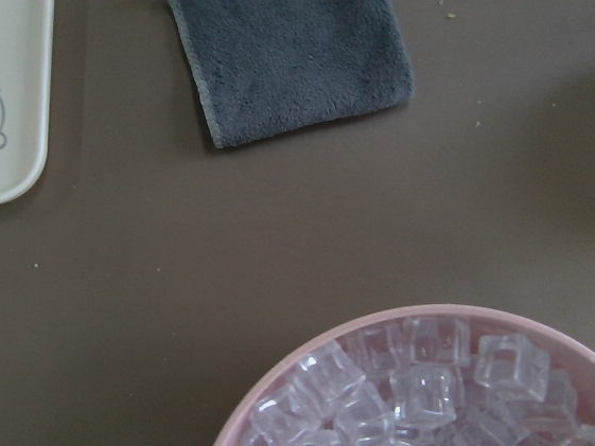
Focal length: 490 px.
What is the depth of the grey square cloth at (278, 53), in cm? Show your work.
Real size: about 12.1 cm
Opposite edges: (193, 75), (397, 24)
Apparent size = sqrt((397 - 193)^2 + (75 - 24)^2) = 210 px
Distance = focal length * real size / apparent size = 490 * 12.1 / 210 = 28.2 cm
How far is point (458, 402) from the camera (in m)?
0.225
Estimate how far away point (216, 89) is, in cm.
28.8
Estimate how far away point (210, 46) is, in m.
0.291
